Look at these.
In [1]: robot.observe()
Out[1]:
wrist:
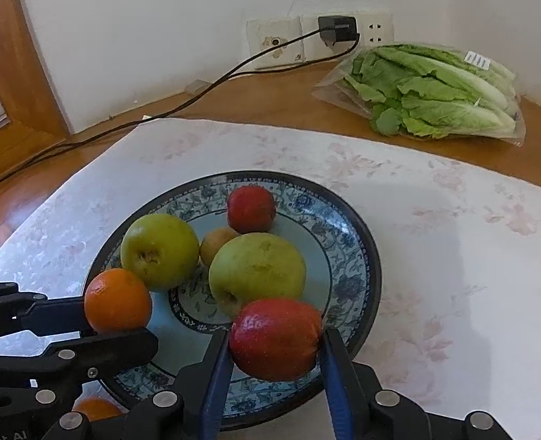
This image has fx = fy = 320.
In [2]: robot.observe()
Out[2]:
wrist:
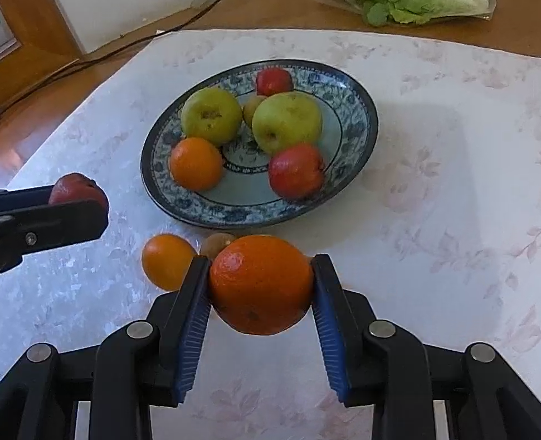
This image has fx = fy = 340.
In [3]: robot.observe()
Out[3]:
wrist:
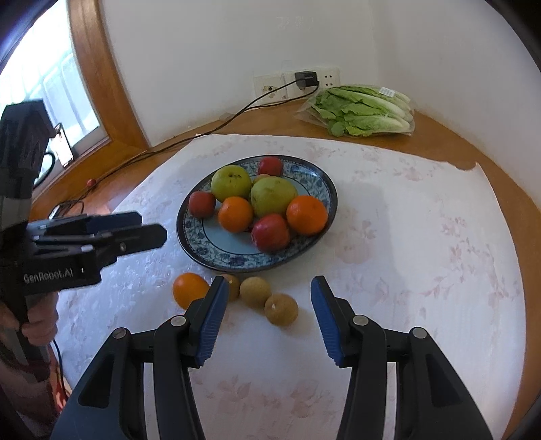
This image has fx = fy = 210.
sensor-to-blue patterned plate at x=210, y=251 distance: 7.7 inches
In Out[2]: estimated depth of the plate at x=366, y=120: 8.8 inches
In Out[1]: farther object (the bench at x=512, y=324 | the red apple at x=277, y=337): the bench
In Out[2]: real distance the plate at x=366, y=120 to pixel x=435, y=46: 6.2 inches
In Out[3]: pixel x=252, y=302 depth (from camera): 5.9 inches
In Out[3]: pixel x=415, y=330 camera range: 2.5 inches
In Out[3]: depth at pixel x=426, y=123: 14.0 inches
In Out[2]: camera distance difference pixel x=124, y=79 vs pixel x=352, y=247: 7.2 inches
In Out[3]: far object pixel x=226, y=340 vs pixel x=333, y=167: pixel x=333, y=167
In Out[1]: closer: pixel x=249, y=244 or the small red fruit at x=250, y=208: pixel x=249, y=244
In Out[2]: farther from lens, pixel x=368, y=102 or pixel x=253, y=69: pixel x=253, y=69
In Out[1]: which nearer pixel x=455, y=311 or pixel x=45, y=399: pixel x=45, y=399
